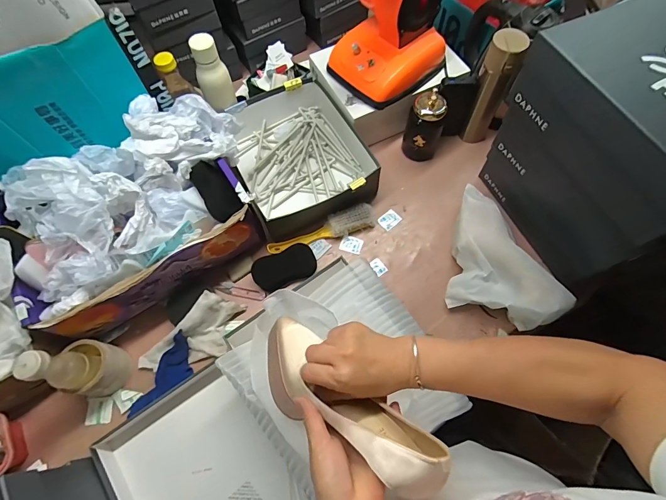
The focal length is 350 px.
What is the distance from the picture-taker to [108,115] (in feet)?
2.06

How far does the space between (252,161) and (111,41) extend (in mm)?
334

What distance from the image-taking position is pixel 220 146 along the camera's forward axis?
65.1 cm

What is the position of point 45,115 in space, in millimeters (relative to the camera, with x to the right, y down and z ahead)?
(-482, -225, 595)

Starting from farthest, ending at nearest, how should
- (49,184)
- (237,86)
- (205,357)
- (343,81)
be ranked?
(237,86), (343,81), (205,357), (49,184)

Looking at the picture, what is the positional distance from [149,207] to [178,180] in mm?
69

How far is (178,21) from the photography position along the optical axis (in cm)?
76.6

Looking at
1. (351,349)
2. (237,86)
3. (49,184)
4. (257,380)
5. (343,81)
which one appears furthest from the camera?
(237,86)

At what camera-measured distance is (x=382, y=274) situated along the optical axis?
2.372 ft

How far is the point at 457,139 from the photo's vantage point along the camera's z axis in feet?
2.73

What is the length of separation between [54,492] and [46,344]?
24.0 centimetres

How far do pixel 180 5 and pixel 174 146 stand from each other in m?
0.35

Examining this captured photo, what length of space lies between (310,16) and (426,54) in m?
0.36

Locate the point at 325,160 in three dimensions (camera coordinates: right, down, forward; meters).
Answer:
(-0.018, -0.204, 0.810)

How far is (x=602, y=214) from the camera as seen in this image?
19.80 inches

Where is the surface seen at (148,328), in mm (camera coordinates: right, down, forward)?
(-369, 157, 710)

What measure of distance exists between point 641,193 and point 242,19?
84.9 cm

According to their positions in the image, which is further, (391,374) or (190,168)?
(190,168)

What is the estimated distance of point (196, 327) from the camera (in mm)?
656

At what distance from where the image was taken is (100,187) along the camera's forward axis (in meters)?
0.59

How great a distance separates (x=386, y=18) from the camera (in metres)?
0.67

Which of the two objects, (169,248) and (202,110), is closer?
(169,248)

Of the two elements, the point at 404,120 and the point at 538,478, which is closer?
the point at 538,478
